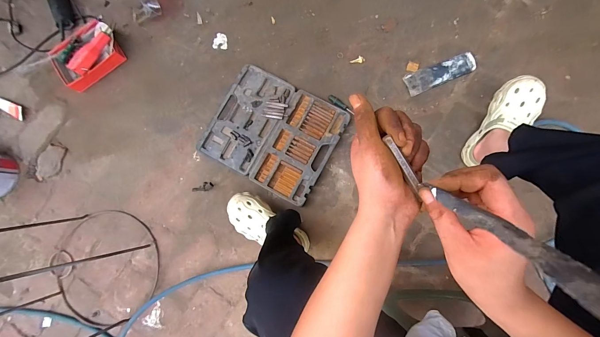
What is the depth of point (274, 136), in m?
0.88
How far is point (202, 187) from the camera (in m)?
0.88
